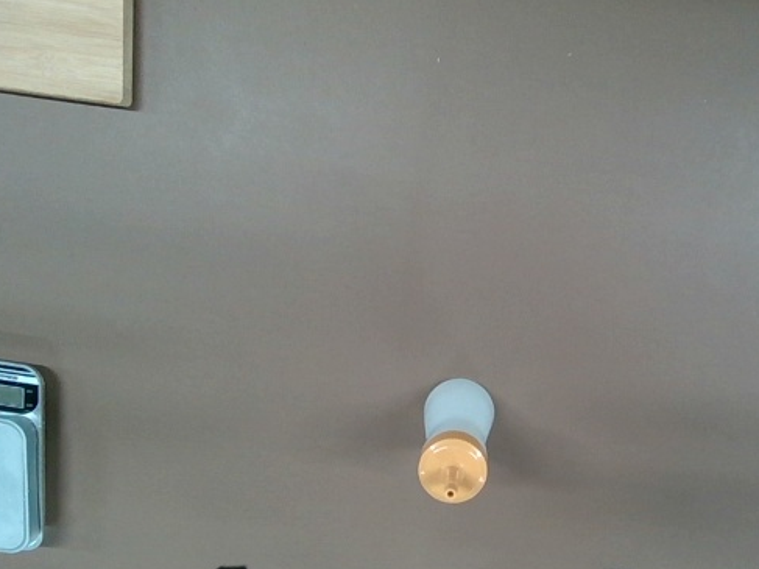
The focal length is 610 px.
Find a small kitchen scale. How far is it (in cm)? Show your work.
Location: (3, 388)
Opposite edges: (6, 362), (6, 551)
Size in the image = 551 - 362 = 189 px
True size ≈ 19.6 cm
Depth = focal length * true size / size in the image = 610 * 19.6 / 189 = 63.3 cm
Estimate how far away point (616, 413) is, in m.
0.615
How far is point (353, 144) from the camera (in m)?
0.562
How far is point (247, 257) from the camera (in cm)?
58.6
